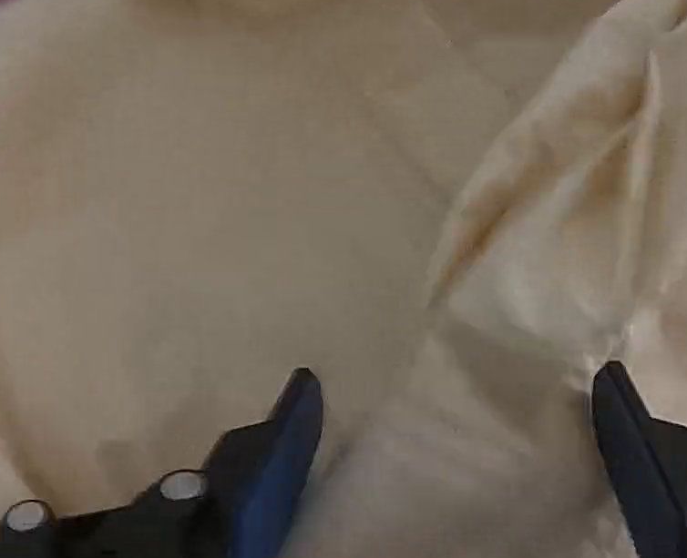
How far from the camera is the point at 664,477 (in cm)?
7.1

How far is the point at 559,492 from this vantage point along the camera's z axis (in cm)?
10.3

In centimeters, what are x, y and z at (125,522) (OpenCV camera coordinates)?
(-3.4, 3.6, 7.3)

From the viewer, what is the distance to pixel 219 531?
0.073 meters

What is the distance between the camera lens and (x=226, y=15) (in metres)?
0.190

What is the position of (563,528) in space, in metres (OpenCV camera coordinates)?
(0.043, 0.053, 0.100)

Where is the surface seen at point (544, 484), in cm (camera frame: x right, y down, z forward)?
(3.9, 4.3, 10.4)

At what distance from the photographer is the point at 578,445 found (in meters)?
0.105

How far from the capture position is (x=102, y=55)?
0.175 m

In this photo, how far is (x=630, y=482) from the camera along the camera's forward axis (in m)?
0.082

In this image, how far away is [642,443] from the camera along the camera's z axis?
0.261 ft

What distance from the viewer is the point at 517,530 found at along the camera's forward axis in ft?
0.336
